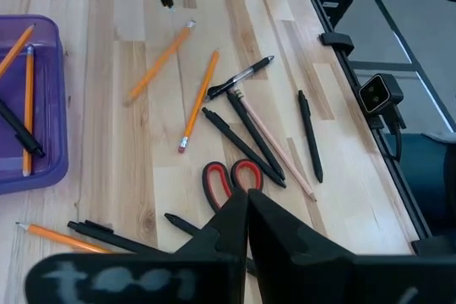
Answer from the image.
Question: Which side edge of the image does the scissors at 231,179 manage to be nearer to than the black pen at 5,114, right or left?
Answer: Right.

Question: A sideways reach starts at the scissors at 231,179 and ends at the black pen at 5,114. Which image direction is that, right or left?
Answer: Left.

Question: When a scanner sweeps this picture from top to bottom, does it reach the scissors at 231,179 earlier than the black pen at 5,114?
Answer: No.

